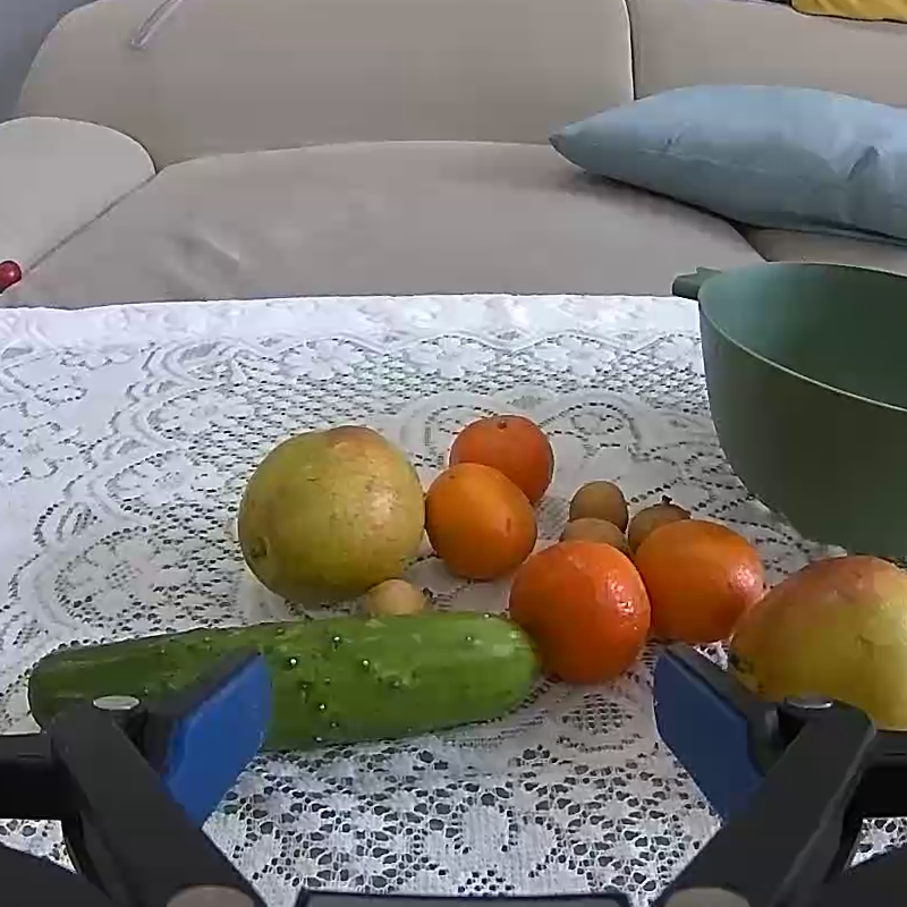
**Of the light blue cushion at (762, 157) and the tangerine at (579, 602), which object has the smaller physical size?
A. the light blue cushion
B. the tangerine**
B

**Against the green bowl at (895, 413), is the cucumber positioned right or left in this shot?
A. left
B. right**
A

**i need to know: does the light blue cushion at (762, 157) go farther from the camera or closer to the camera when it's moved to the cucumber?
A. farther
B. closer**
B

